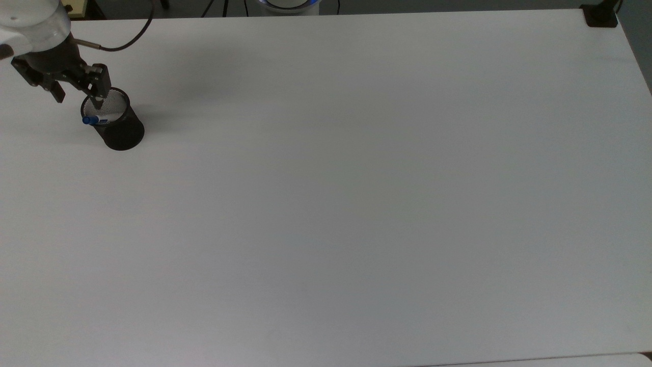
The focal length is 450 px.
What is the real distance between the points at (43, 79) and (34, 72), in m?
0.043
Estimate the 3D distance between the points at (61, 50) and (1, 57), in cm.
7.5
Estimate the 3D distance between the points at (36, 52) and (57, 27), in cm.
5.6
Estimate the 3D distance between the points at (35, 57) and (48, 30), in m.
0.061
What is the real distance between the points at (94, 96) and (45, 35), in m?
0.160
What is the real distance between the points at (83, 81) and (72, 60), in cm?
6.8
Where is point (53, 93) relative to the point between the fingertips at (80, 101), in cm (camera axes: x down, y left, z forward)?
-0.7, 2.8, -3.2
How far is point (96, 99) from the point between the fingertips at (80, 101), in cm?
4.7
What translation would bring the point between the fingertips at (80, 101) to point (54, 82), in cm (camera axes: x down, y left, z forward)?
-2.5, 2.5, -3.4
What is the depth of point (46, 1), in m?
0.586
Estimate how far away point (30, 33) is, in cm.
59.7
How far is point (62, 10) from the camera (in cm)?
62.3
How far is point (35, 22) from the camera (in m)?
0.588
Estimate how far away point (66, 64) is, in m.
0.680
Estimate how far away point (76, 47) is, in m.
0.687
